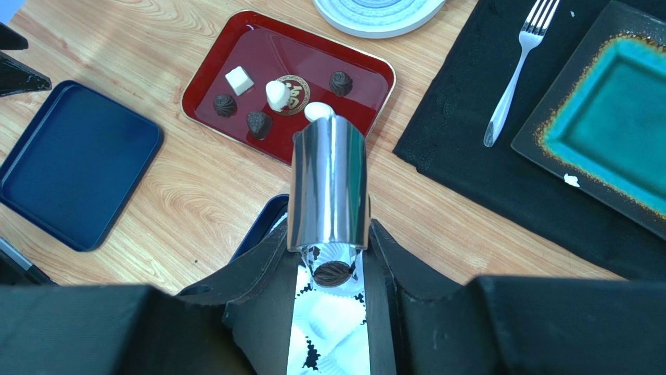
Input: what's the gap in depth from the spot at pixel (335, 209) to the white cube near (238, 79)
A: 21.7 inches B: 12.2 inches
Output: B
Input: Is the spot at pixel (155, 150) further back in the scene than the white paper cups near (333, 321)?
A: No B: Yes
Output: B
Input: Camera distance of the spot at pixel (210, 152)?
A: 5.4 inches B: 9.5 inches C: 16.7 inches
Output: C
